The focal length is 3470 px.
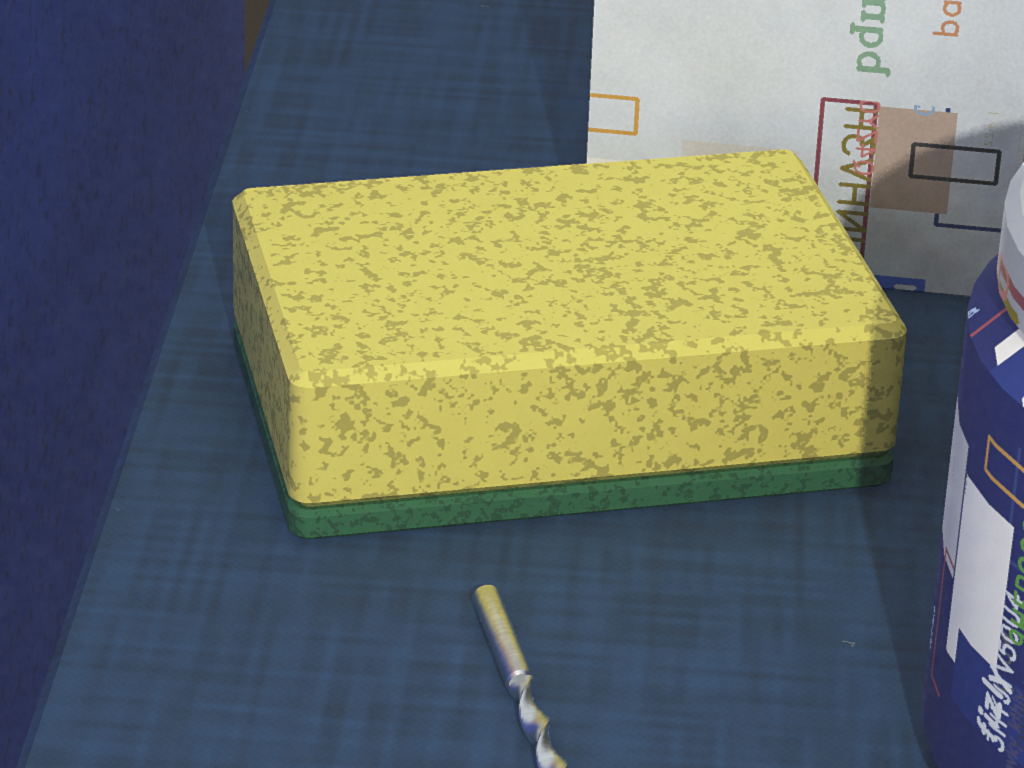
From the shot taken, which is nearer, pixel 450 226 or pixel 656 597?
pixel 656 597

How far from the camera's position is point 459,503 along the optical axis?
1.958 ft

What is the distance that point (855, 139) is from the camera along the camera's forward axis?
66.0cm

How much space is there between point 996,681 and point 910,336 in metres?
0.159

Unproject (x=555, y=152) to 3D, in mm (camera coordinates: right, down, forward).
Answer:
(9, -48, 723)

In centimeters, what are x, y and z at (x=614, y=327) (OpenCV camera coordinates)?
(1.8, -1.0, 59.5)

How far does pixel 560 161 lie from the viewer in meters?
0.719

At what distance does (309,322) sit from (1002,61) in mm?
146

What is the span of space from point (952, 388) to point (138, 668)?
0.171 m

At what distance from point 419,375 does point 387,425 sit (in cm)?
1.1

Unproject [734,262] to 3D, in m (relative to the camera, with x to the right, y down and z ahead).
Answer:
(0.039, -0.022, 0.616)

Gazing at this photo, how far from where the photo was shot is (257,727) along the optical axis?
54.8 cm

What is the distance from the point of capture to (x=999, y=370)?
496mm

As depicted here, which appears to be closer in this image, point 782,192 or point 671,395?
point 671,395

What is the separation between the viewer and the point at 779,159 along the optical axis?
0.651 m

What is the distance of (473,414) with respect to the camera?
0.588m

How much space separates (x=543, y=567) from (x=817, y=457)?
0.055m

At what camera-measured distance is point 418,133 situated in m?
0.728

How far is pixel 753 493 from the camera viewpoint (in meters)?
0.609

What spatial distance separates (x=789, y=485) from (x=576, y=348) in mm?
50
